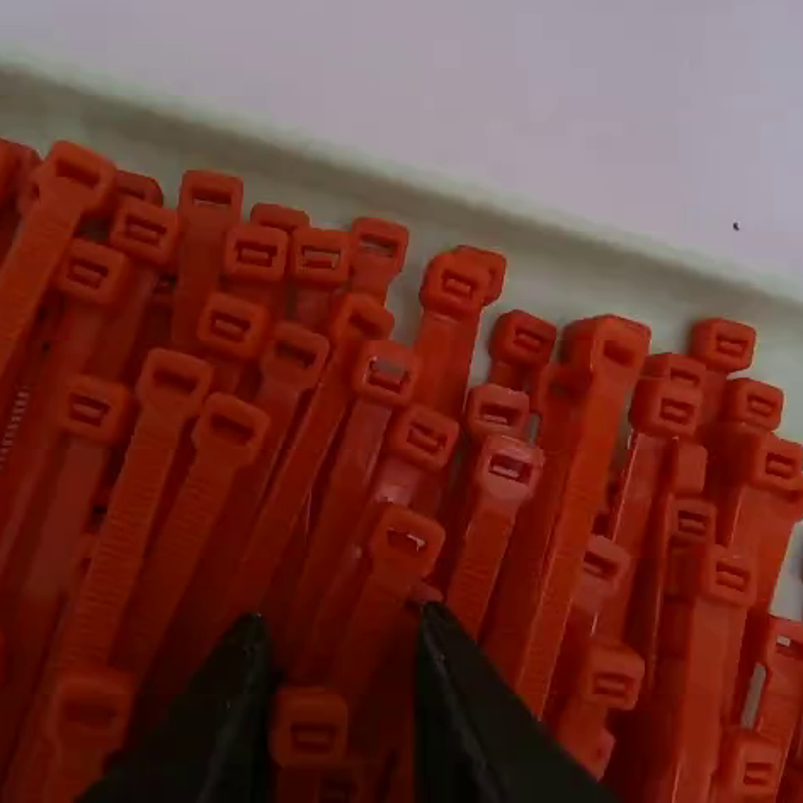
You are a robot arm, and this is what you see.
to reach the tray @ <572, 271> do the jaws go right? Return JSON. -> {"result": true}
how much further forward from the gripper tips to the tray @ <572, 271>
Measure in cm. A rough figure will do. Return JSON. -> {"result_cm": 4}
